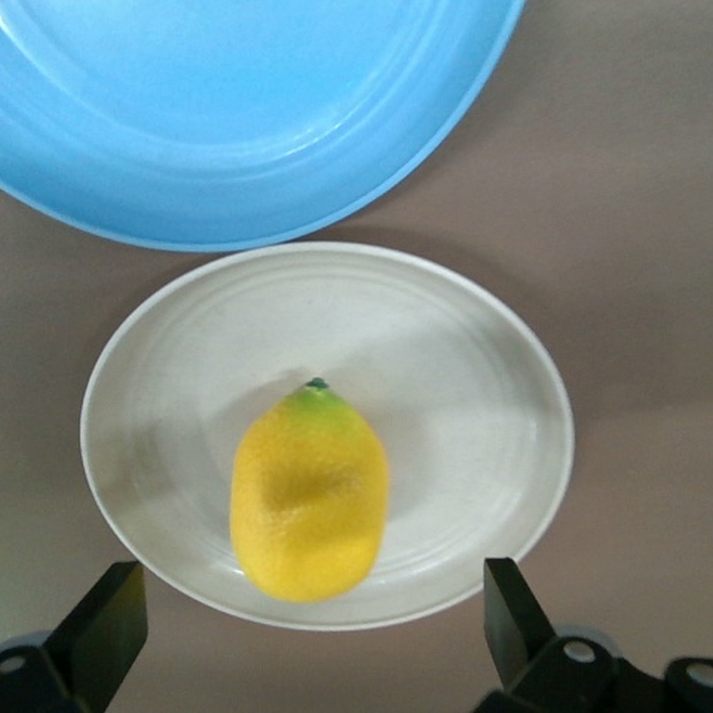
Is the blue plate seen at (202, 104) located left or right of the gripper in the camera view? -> Left.
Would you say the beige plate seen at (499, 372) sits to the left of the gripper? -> No.
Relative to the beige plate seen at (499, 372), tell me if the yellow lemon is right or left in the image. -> Left.
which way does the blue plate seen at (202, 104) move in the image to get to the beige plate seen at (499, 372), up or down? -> Down.
